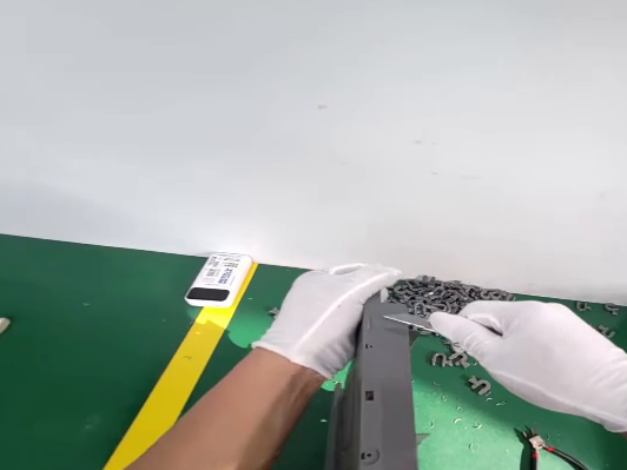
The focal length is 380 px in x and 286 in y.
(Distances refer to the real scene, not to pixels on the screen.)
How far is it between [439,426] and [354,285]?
446 mm

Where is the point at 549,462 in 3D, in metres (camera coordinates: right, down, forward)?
(0.346, 0.476, 0.439)

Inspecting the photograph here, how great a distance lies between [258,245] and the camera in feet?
2.54

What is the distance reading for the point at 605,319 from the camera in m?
0.67

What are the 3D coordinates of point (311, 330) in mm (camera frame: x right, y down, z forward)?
(-4, 86, 265)

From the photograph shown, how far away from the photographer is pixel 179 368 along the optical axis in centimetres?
65.2

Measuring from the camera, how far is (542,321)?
0.608 feet

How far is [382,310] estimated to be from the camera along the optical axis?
0.27 metres

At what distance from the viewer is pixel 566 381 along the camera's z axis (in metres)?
0.16

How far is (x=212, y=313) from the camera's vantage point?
2.396ft

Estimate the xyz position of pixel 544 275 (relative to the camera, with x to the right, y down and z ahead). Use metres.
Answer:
(0.479, 0.102, 0.707)

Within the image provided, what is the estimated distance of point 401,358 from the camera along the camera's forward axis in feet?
0.80

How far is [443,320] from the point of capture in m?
0.24
